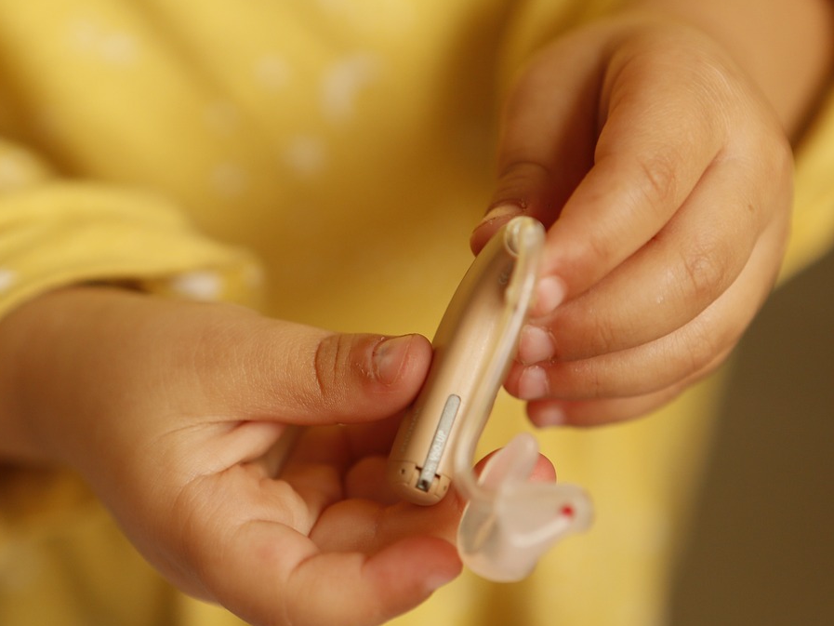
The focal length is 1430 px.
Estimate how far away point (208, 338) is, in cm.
17.5
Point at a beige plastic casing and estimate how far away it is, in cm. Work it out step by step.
Pixel: (457, 373)
Endpoints: (410, 499), (517, 218)
Span in pixels = √((517 − 410)² + (499 − 218)²) = 301 px
True span ≈ 3.3 cm
Distance = focal length × true span / span in pixels = 1430 × 3.3 / 301 = 15.7 cm
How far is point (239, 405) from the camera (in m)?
0.17
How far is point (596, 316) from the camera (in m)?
0.16
